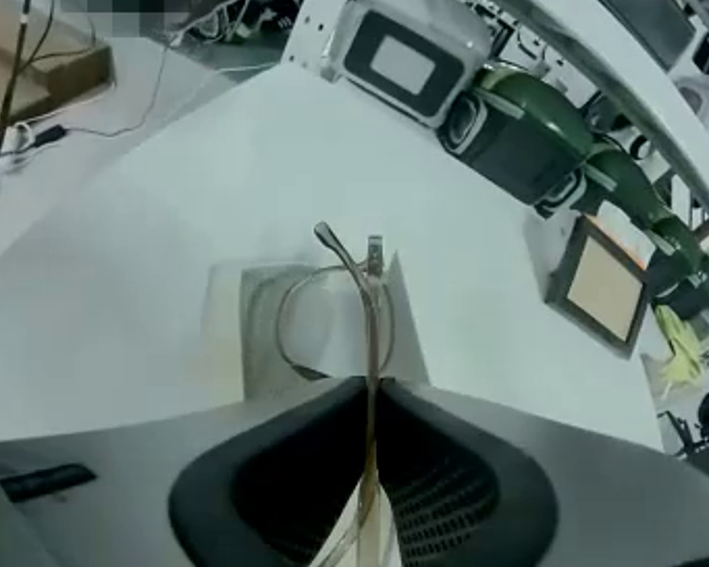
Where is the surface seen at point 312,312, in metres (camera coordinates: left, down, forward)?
(0.024, 0.017, 0.185)

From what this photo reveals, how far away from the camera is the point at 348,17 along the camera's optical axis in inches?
19.31

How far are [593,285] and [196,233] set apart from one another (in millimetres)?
379

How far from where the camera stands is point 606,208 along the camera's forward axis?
0.30 metres

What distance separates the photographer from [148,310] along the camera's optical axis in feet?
0.48

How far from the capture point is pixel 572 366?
265mm

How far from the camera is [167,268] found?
0.16m

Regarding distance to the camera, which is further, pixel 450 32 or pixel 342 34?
pixel 342 34

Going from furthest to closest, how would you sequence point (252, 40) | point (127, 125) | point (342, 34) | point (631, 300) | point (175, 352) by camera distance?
point (252, 40) → point (127, 125) → point (342, 34) → point (631, 300) → point (175, 352)

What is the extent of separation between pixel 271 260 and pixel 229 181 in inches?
2.69

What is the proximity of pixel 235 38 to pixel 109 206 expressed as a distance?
1448 millimetres

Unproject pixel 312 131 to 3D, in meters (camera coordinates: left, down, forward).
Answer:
(0.042, -0.143, 0.274)

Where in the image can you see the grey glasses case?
(244, 335)

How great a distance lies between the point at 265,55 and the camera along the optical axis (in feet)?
3.89

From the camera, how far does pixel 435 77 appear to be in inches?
20.50

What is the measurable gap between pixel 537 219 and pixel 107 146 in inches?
52.67

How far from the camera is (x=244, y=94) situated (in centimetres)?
25.8

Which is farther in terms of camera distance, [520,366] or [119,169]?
[520,366]
